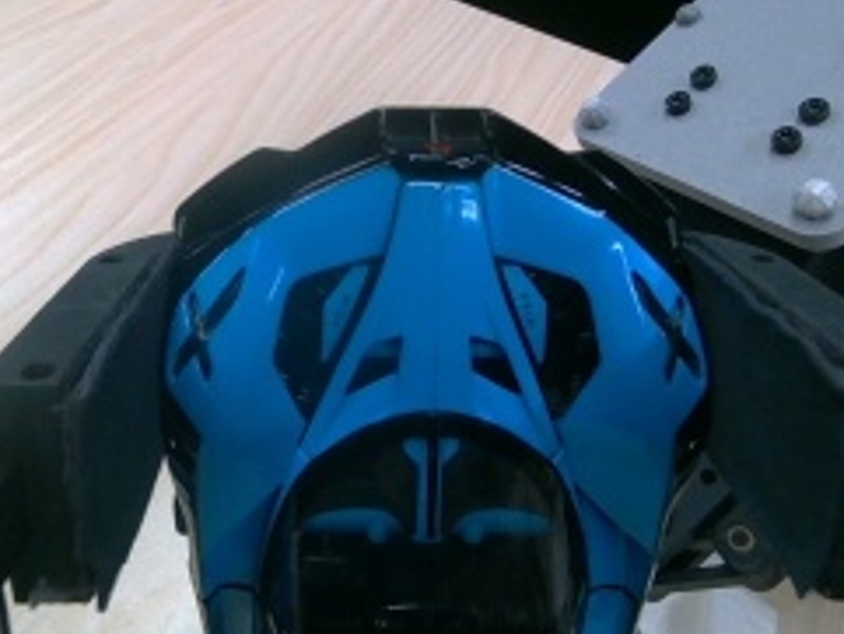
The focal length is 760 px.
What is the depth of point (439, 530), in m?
0.080
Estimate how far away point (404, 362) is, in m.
0.080
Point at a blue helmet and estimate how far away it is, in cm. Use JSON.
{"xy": [432, 359], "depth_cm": 7.9}
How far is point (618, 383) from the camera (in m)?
0.081
